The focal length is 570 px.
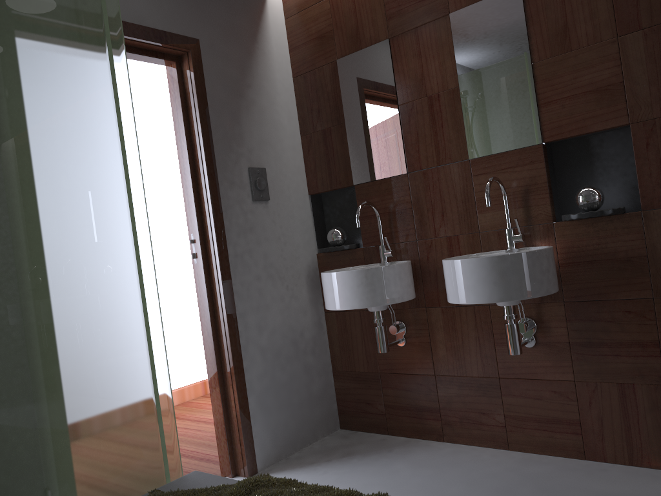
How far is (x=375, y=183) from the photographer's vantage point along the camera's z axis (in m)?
2.80

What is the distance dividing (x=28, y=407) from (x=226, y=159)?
5.42 ft

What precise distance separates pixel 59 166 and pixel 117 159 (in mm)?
149

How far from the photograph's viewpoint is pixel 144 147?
4.16 metres

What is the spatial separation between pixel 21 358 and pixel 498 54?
204cm

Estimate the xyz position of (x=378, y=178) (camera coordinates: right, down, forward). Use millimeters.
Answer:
(233, -337, 2779)

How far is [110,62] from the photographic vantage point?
1.43 m

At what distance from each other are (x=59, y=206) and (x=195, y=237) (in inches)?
51.9

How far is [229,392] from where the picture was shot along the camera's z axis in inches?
102

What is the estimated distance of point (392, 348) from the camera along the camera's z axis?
282cm

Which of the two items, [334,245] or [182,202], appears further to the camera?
[182,202]

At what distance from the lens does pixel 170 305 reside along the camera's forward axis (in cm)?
419

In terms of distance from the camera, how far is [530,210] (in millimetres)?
2328

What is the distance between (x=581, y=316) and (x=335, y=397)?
1379 millimetres

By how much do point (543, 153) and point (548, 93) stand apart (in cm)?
23

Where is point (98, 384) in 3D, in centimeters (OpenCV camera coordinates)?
(-54, 31, 132)

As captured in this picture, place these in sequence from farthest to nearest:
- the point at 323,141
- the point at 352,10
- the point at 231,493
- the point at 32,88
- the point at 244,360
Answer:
the point at 323,141 > the point at 352,10 > the point at 244,360 > the point at 32,88 > the point at 231,493

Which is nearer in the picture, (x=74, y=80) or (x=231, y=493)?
(x=231, y=493)

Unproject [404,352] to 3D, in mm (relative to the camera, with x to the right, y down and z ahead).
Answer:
(358, 508, 2773)

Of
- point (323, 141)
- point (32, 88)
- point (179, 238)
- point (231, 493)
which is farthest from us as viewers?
point (179, 238)

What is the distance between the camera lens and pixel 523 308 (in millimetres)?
2338

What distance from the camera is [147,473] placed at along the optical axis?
139 centimetres

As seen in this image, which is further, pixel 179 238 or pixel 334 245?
pixel 179 238
